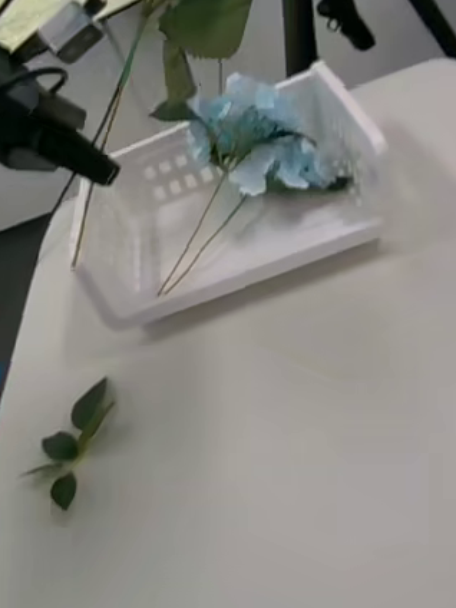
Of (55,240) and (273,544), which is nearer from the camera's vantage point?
(273,544)

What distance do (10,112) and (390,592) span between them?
0.434 meters

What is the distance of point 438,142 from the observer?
74.1 cm

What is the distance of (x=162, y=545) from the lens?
48.7 cm

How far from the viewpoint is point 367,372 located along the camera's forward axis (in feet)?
1.755

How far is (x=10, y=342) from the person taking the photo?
6.806ft

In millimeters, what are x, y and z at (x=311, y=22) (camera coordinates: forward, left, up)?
(1073, -164, 553)

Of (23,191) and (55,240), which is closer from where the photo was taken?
(55,240)

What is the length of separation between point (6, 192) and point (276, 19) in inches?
55.21

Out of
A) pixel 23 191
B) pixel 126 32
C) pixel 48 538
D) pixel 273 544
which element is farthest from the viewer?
pixel 23 191

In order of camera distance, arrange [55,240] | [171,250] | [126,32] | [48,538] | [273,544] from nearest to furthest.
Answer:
[273,544], [48,538], [171,250], [55,240], [126,32]

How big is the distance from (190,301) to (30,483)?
0.837 feet

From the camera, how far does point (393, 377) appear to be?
1.706 ft

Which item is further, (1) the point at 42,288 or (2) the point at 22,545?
(1) the point at 42,288

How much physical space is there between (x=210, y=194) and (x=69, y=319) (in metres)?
0.272

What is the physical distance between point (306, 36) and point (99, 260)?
2.291 ft

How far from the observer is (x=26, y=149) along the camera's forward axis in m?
0.418

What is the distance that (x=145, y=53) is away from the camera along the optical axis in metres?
2.064

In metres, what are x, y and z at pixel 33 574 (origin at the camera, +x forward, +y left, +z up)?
(0.511, 0.174, -0.241)

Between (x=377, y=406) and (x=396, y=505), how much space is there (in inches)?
3.55

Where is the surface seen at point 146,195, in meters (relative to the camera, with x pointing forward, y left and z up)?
(0.851, 0.124, 0.166)

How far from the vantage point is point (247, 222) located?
75.6 centimetres

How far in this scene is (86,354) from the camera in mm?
694
